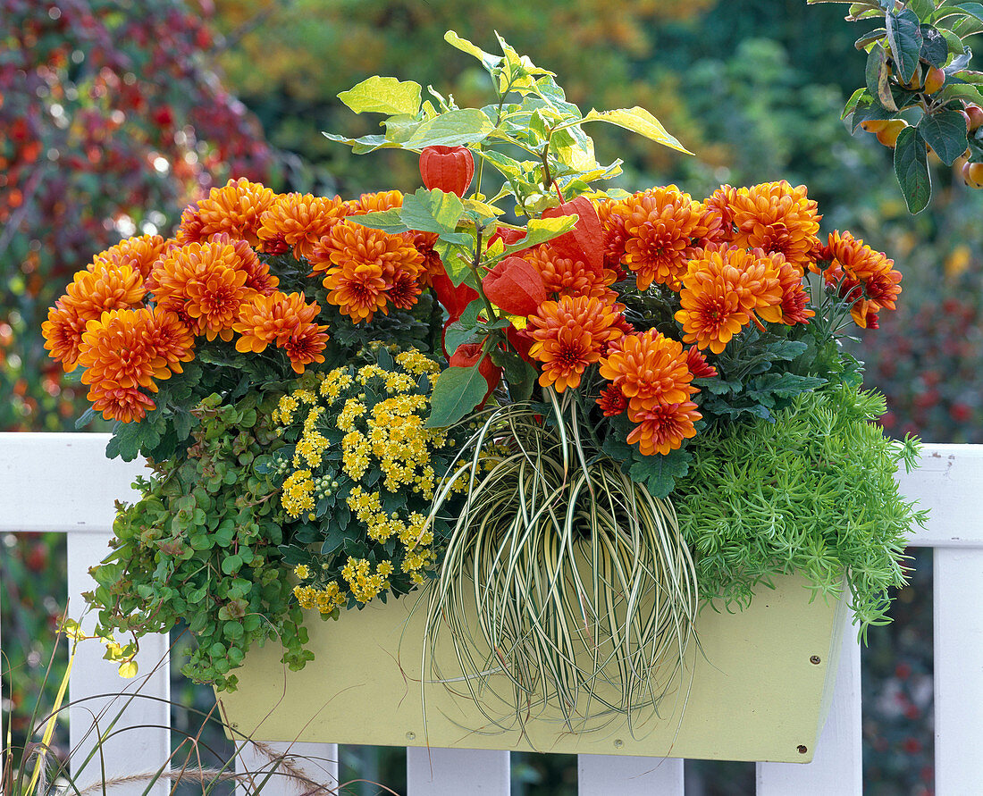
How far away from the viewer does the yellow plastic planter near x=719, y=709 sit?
125.4 centimetres or so.

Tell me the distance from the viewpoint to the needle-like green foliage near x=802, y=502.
Around 119.5 centimetres.

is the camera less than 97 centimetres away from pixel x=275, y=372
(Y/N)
N.

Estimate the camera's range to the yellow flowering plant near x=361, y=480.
I'd estimate 123.3 centimetres.

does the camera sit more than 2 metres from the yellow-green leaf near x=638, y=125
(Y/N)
N.

